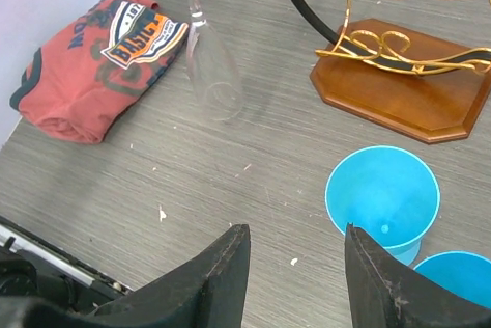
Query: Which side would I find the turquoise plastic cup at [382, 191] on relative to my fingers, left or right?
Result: right
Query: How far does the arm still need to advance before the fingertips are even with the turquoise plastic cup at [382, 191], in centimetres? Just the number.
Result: 15.7
